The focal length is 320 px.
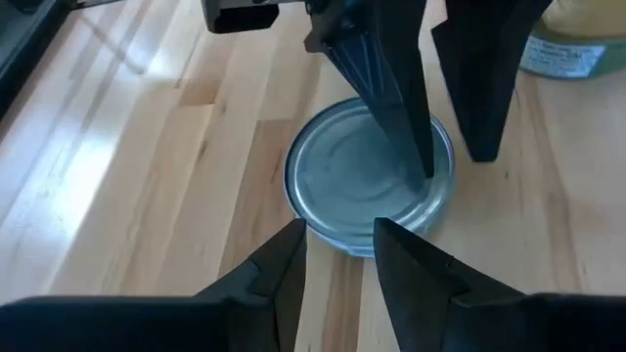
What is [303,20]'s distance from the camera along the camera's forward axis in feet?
0.90

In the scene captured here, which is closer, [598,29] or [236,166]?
[598,29]

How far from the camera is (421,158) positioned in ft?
0.46

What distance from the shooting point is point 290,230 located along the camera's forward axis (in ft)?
0.30

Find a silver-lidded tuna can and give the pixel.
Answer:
(370, 176)

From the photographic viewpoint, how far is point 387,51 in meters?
0.12

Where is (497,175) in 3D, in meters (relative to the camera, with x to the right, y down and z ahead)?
(0.099, -0.002, 0.171)

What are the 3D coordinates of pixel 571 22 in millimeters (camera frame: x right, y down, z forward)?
(134, -82, 164)

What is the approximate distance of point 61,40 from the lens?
1.256ft

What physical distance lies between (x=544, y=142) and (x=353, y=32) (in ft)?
0.42

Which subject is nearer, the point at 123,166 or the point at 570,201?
the point at 570,201

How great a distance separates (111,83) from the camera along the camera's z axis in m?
0.32

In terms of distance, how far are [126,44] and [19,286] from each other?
24.9cm

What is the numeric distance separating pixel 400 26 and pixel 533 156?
11.2 centimetres

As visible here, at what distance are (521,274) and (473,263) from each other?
21mm

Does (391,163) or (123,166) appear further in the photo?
(123,166)

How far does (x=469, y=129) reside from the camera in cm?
15.5

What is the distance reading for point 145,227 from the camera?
0.736 ft
